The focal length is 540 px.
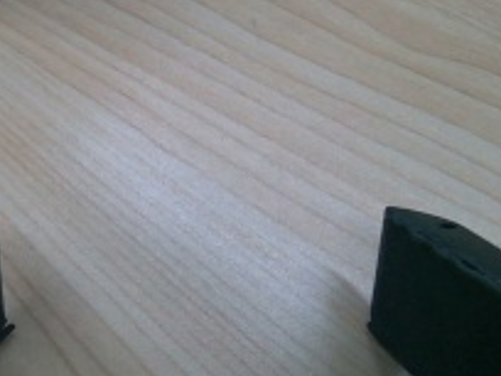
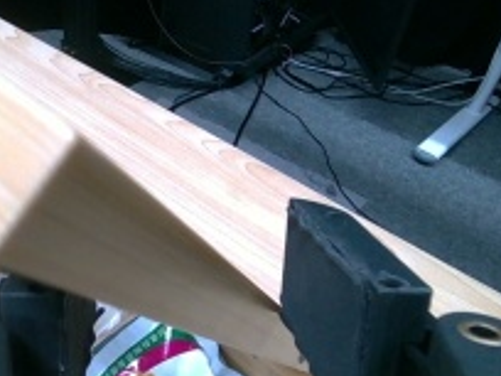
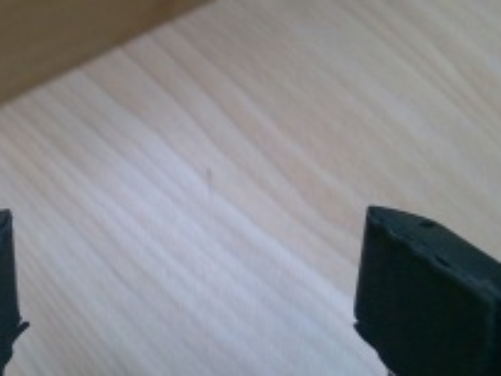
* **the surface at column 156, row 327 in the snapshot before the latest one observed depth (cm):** 25
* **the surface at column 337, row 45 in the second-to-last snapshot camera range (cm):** 220
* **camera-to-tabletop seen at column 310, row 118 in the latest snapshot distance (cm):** 21
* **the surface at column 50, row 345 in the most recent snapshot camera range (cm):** 13
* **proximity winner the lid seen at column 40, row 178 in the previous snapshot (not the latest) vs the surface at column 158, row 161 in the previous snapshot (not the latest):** lid seen at column 40, row 178 in the previous snapshot (not the latest)
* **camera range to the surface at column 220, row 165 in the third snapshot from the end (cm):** 12
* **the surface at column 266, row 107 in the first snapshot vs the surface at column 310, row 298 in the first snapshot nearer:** surface at column 310, row 298 in the first snapshot
